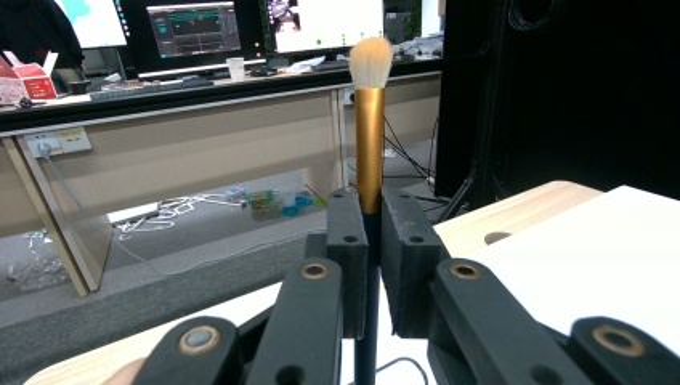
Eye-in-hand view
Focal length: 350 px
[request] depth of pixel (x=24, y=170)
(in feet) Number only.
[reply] 3.9
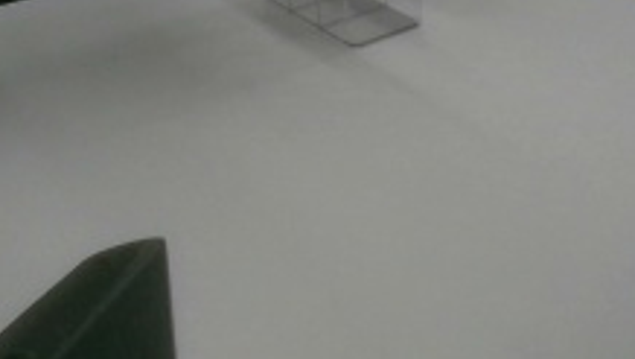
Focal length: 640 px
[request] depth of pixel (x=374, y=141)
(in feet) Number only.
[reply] 1.1
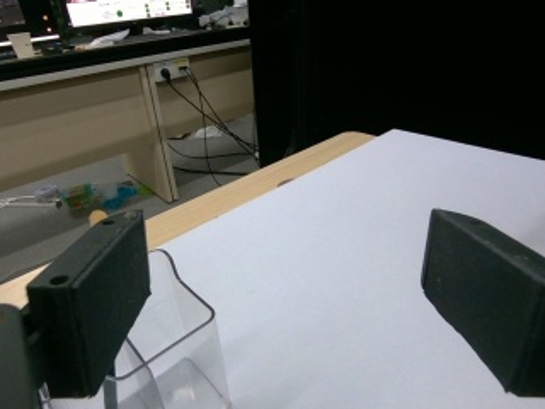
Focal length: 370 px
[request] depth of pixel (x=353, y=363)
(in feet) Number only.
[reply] 0.9
